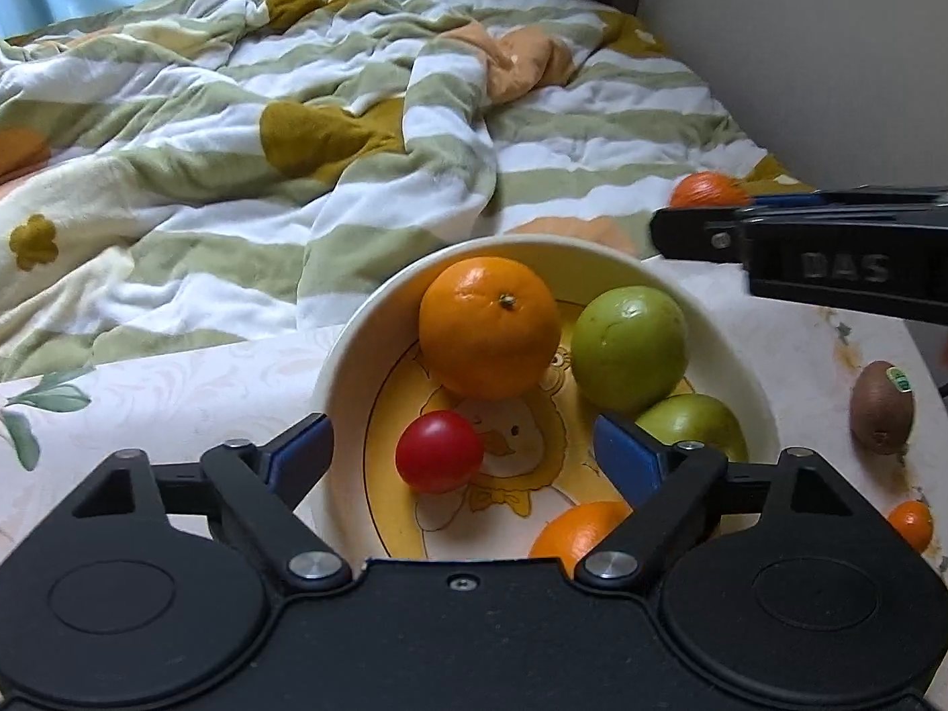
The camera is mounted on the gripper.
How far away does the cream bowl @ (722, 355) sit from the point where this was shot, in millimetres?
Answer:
216 mm.
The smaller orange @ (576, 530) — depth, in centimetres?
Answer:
15.0 cm.
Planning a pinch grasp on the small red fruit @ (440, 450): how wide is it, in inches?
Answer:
1.3 in.
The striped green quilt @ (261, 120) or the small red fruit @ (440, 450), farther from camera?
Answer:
The striped green quilt.
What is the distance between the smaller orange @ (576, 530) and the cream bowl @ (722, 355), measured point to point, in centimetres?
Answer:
12.0 cm.
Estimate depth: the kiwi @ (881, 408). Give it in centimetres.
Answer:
20.9 cm.
